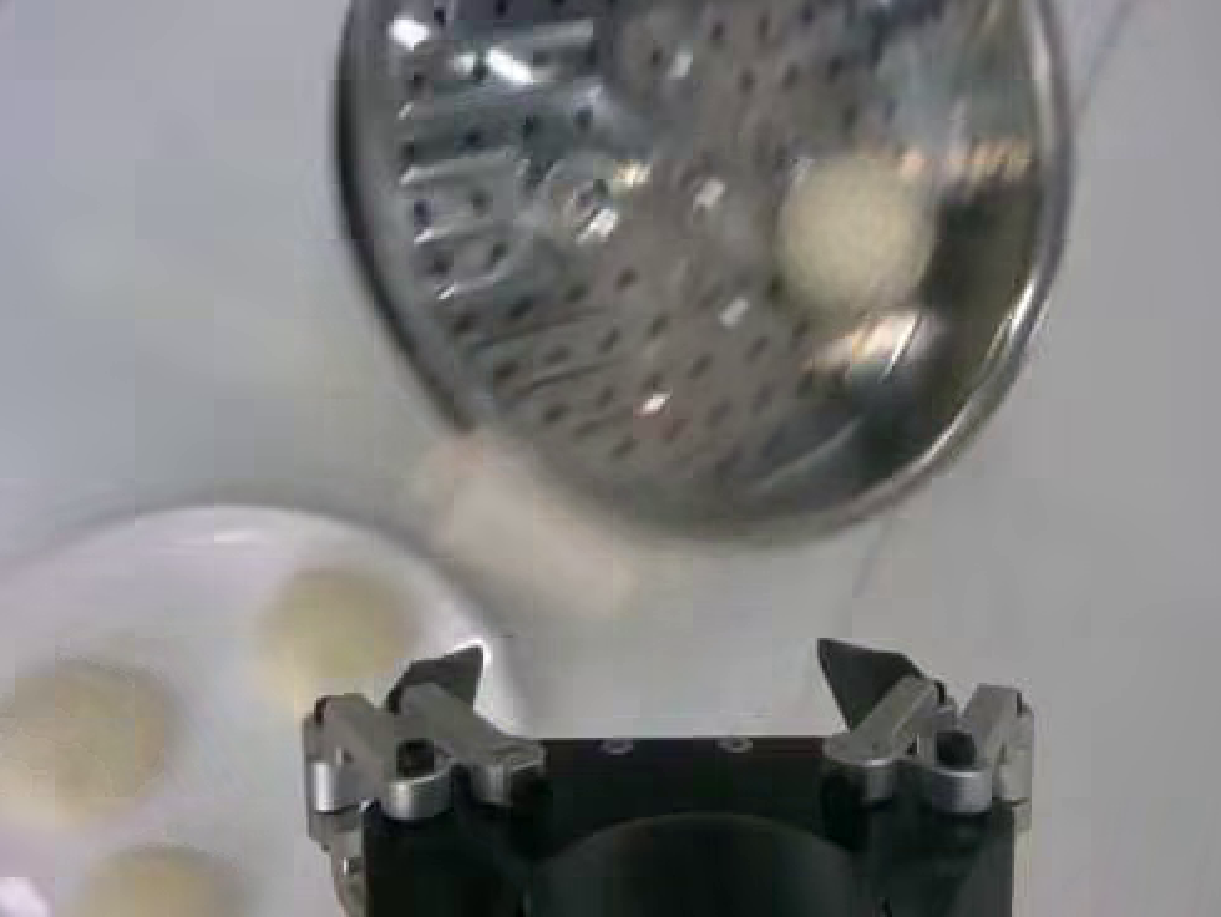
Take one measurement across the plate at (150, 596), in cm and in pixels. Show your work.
Actual span ≈ 18.2 cm
Edges: (196, 509), (196, 848)
Span in the image = 848 − 509 = 339 px
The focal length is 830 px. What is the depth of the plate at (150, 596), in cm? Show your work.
Distance = focal length × actual span ÷ span in the image = 830 × 18.2 ÷ 339 = 44.6 cm
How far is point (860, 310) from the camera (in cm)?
39.1
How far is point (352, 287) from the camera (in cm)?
44.4
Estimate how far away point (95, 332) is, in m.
0.402
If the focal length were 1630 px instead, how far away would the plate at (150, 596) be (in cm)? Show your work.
Distance = focal length × actual span ÷ span in the image = 1630 × 18.2 ÷ 339 = 87.5 cm
